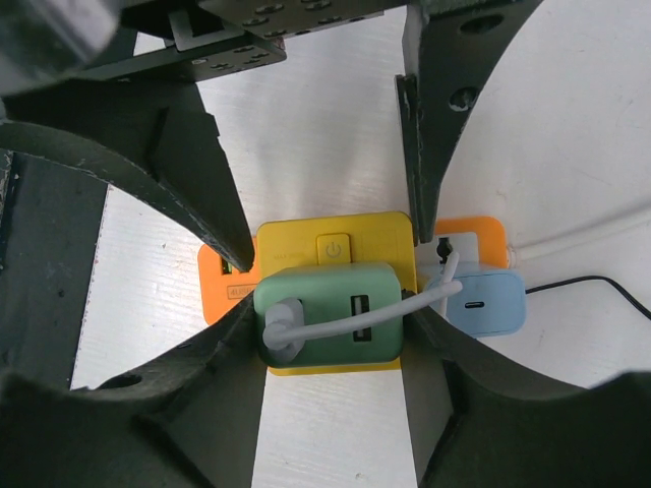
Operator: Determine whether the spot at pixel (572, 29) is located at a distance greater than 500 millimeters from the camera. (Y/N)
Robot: N
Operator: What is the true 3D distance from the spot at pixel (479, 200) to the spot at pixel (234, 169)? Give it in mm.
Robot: approx 141 millimeters
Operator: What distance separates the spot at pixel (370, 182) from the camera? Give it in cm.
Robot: It's about 24.8 centimeters away.
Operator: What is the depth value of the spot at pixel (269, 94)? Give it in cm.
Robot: It's 25.2 centimeters away.
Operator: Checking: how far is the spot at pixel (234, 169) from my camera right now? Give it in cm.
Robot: I'd estimate 25.5 centimeters.
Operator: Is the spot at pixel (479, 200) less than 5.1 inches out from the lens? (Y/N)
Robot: N
